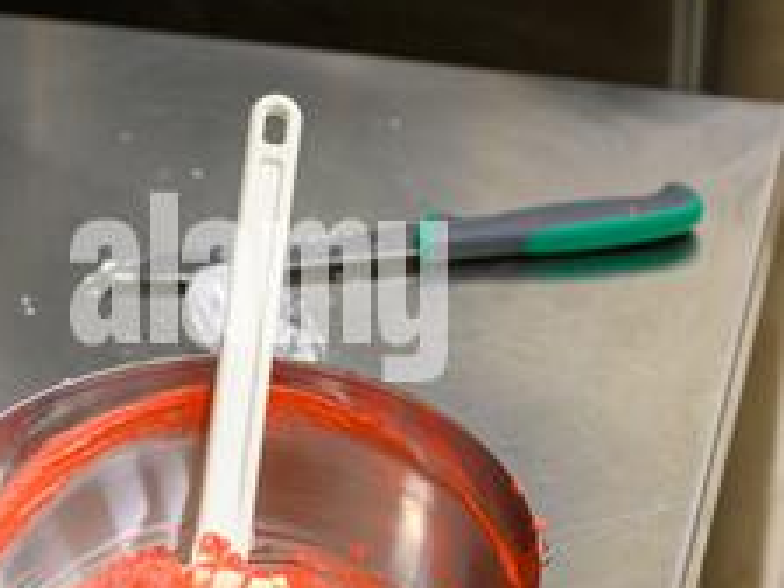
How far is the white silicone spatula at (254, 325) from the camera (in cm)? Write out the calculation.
Edges: (280, 93), (222, 541)
True span: about 17.4 cm
Apparent span = sqrt((280 - 222)^2 + (541 - 93)^2) = 452 px
Focal length: about 2650 px
Distance from the camera = focal length * true span / apparent span = 2650 * 17.4 / 452 = 102.0 cm
